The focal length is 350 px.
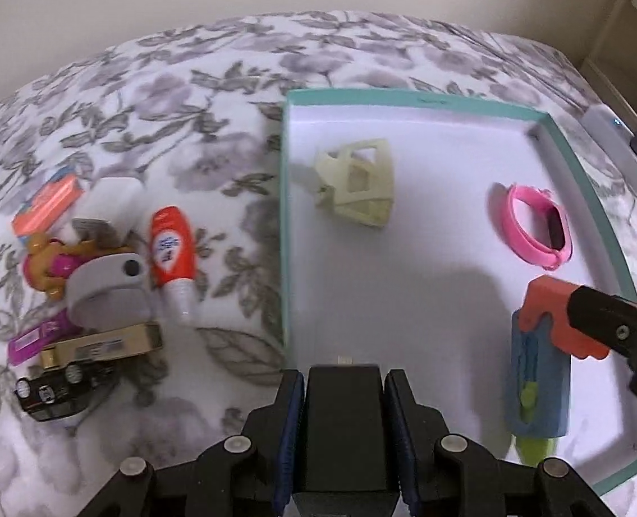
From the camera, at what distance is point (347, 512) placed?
3.15 inches

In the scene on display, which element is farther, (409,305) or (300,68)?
(300,68)

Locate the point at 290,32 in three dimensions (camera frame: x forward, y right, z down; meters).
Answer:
(0.342, -0.037, -0.267)

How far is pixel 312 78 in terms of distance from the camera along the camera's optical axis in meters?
0.291

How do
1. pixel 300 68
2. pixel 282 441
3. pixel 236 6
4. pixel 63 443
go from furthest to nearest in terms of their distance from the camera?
pixel 236 6 > pixel 300 68 > pixel 63 443 > pixel 282 441

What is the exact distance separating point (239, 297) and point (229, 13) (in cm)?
40.6

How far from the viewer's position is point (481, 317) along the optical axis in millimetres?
183

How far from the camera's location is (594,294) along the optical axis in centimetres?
10.5

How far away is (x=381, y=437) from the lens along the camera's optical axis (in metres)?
0.087

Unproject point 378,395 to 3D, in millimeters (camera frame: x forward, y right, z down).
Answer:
(101, 19, 43)

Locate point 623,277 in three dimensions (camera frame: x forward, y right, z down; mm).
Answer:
(172, 213, 7)

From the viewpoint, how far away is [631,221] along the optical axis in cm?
22.7

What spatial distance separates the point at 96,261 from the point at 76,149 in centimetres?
19.2

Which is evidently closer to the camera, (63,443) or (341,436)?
(341,436)

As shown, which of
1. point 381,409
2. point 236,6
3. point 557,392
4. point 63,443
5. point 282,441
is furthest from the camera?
point 236,6

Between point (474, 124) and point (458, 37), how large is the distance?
8.19 inches

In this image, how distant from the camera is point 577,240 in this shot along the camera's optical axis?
0.690ft

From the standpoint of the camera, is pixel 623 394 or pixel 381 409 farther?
pixel 623 394

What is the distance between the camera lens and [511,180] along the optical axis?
0.234 m

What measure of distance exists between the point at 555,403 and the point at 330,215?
6.55 inches

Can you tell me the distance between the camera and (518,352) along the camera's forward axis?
0.492 ft

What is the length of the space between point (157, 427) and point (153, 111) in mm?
266

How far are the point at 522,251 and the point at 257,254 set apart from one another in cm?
16.8
